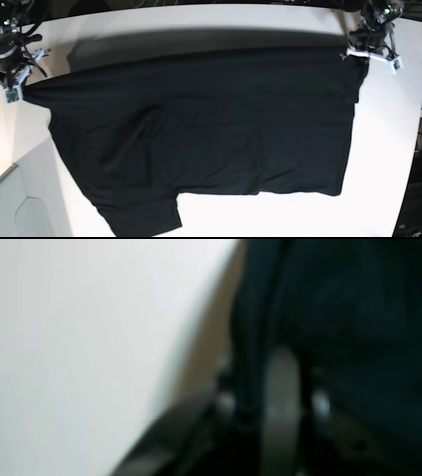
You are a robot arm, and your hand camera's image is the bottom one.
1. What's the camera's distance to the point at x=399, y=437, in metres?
0.146 m.
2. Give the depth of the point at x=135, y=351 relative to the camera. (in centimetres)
16.0 cm.
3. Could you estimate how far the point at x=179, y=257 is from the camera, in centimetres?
16.3 cm.
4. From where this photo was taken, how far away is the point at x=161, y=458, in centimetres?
8.2 cm.
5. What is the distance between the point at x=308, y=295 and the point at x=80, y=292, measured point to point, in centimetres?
7.8 cm.
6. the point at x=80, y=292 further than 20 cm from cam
No.
